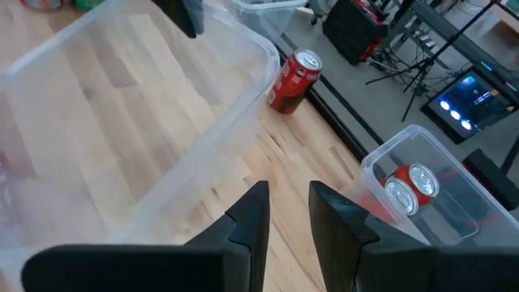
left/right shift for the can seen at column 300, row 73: right 0.053 metres
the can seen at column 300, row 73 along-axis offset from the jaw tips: 0.374 metres
